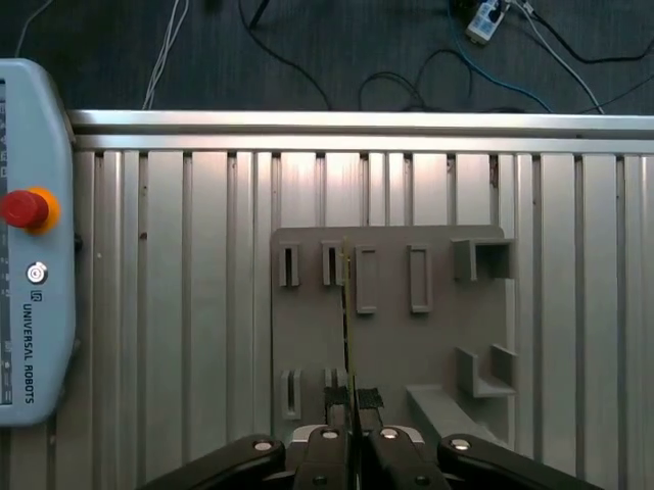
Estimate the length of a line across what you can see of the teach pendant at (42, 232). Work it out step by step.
Actual size: about 28.6 cm
Edges: (42, 68), (42, 422)
Size in the image = 422 - 68 = 354 px
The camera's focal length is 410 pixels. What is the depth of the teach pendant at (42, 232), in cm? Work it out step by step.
Depth = focal length * actual size / size in the image = 410 * 28.6 / 354 = 33.1 cm
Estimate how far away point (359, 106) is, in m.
1.218
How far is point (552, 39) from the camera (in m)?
1.244
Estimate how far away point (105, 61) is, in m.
1.207
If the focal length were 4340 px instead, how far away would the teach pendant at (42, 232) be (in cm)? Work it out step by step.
Depth = focal length * actual size / size in the image = 4340 * 28.6 / 354 = 350.6 cm
